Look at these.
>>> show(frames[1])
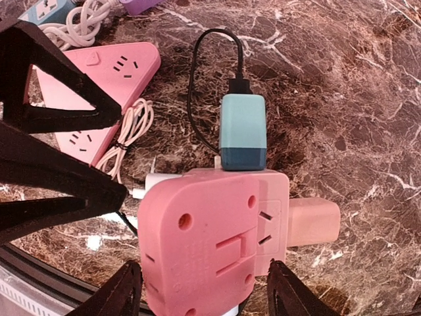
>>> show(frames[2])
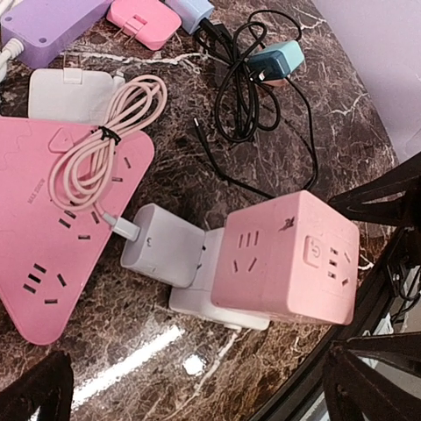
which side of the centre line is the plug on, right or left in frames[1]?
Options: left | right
left
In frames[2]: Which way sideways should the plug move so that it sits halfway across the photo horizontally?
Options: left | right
left
